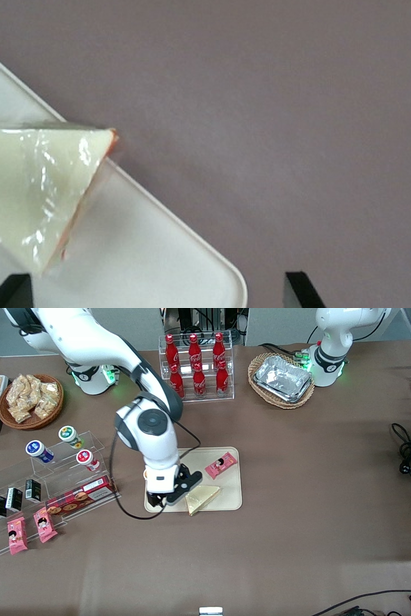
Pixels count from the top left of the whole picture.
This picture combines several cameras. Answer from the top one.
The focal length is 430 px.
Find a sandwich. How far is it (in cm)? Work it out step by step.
Location: (13, 184)
Edges: (2, 124), (2, 246)
Apparent span = 246 − 124 = 122 px
Physical span ≈ 8.9 cm
Depth = focal length × physical span ÷ apparent span = 430 × 8.9 ÷ 122 = 31.4 cm
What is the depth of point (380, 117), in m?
0.397
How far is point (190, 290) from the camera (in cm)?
36.5
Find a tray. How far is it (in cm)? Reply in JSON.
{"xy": [162, 241], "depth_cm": 36.2}
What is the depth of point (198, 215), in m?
0.368
